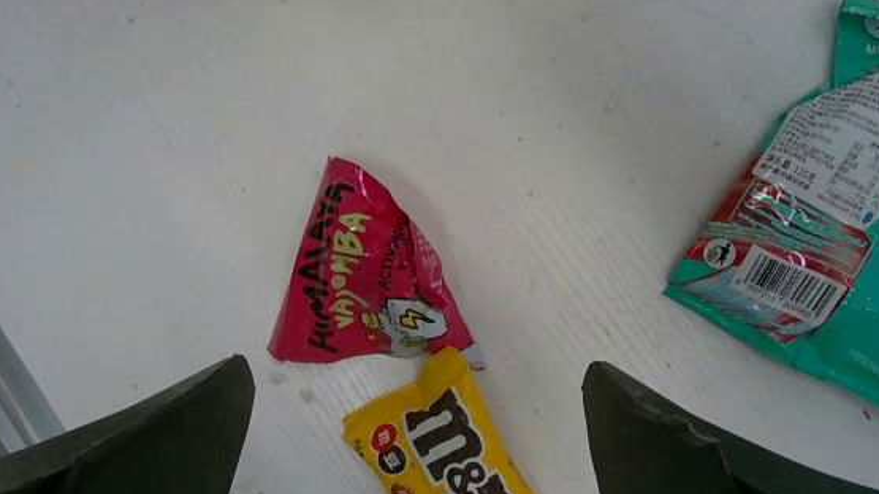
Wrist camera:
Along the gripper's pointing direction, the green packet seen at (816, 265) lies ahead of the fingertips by 78 millimetres.
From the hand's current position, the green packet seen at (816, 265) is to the right.
